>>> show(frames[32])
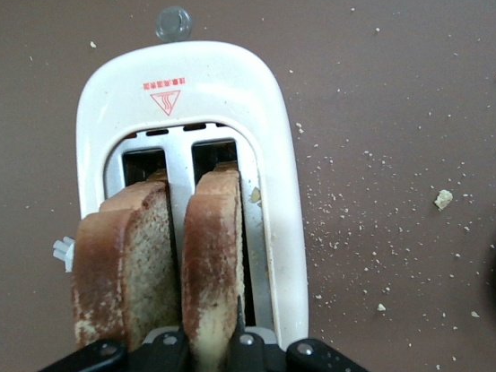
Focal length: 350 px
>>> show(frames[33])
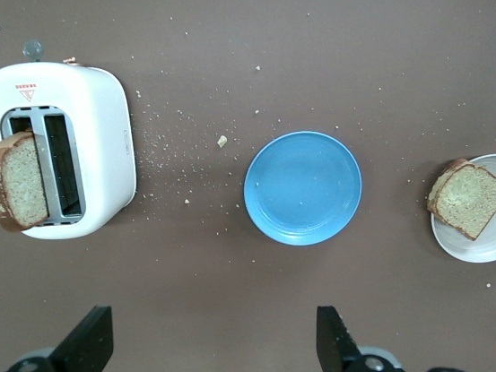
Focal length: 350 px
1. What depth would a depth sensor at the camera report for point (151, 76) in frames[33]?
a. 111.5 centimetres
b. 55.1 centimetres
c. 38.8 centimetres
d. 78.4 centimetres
b
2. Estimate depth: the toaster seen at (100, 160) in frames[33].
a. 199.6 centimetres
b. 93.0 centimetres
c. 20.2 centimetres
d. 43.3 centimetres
d
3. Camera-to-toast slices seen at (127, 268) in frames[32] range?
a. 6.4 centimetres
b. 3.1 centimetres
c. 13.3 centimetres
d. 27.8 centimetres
c
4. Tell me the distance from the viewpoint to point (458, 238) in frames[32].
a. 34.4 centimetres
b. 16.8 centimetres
a
